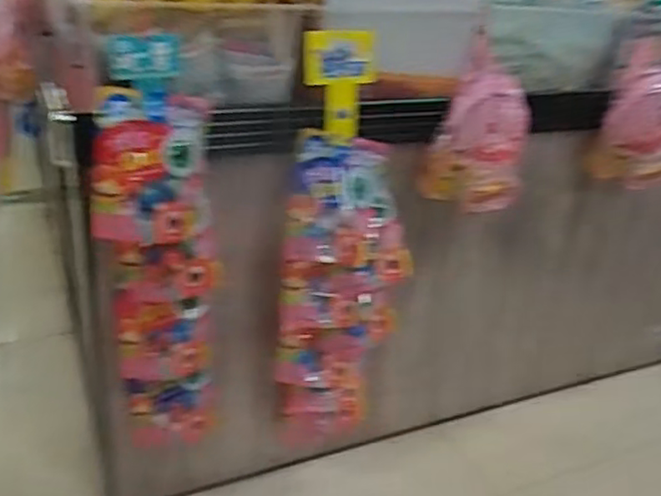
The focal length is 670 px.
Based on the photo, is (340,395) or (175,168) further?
(340,395)

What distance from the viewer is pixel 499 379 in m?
1.40

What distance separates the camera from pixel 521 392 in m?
1.42

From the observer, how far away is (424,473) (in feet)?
4.38

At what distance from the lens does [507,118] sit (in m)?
1.02

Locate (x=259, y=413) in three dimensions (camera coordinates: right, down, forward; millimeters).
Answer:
(-128, 300, 1206)

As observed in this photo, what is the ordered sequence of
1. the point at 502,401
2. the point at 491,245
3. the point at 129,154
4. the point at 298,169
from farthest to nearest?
the point at 502,401 > the point at 491,245 > the point at 298,169 > the point at 129,154

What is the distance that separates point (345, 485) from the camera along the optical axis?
1.30 meters

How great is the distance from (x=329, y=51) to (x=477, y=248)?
0.52 m

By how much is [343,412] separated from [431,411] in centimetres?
33.2

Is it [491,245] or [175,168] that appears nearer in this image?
[175,168]

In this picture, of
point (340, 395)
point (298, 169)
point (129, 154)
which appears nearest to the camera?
point (129, 154)

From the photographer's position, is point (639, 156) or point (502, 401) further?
point (502, 401)

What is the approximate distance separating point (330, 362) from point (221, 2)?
0.57 m

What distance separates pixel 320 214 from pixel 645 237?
2.712 ft

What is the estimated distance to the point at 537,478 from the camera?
1299mm

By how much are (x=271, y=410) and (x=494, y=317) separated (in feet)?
1.57

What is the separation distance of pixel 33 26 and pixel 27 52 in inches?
2.05

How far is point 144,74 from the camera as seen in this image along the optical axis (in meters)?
0.84

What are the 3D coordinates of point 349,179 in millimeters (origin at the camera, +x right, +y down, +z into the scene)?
(28, -100, 982)

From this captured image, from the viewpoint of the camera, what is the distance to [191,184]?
0.90 meters

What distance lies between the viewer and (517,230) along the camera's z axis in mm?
1264

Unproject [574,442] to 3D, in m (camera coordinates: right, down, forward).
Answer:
(0.491, 0.390, 1.339)
